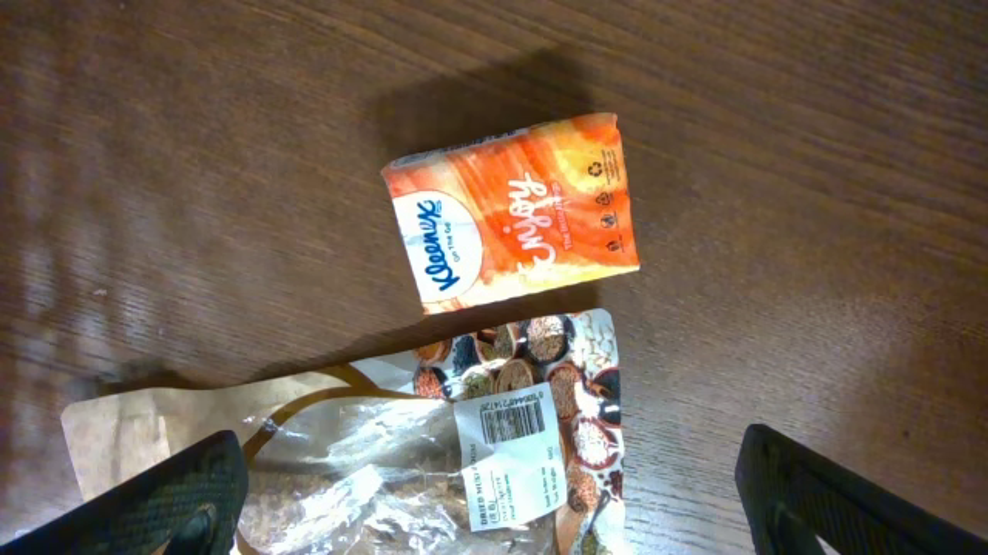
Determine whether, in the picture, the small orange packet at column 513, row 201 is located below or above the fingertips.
Above.

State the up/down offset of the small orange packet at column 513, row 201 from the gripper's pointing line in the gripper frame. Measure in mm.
24 mm up.

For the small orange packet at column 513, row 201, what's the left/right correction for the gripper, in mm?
6 mm right.

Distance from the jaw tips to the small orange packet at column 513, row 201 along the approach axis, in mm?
82 mm.

